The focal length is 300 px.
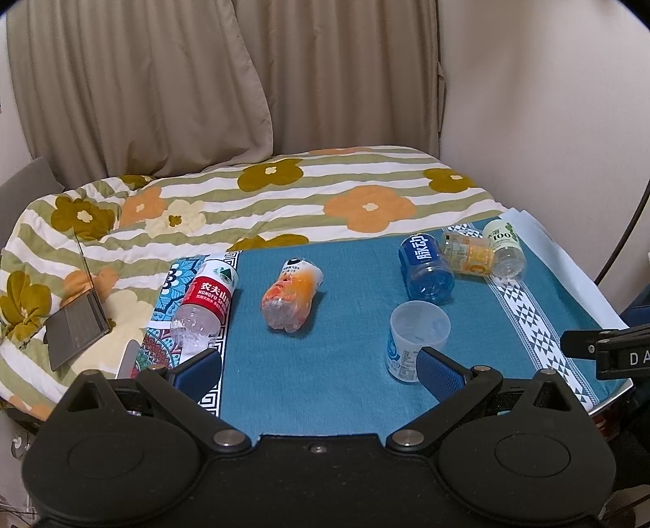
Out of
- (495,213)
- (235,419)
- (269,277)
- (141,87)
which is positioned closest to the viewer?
(235,419)

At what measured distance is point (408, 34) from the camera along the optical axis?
1.04m

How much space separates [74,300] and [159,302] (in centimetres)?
58.2

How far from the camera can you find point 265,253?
1.681 ft

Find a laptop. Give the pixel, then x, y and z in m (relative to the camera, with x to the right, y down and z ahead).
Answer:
(77, 321), at (-0.686, 0.107, 0.652)

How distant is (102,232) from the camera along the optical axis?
974 millimetres

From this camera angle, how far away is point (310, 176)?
1.10 m

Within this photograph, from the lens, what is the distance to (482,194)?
35.13 inches

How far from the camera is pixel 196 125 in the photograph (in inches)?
47.13

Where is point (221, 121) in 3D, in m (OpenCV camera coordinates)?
(-0.453, -0.738, 1.195)

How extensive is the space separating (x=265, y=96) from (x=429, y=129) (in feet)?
2.67

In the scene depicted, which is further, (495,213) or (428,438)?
(495,213)

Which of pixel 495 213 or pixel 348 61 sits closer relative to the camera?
pixel 495 213

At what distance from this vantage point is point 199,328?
1.205 feet

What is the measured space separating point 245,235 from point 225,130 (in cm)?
69.2

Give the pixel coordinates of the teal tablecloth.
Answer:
(337,366)

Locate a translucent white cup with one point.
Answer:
(414, 339)

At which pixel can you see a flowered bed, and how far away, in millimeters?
[284,195], 1020 millimeters

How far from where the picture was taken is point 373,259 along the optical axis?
0.48 m

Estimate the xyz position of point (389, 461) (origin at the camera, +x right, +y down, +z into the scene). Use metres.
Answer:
(0.014, 0.037, 0.055)

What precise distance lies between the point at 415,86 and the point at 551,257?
1.24 metres
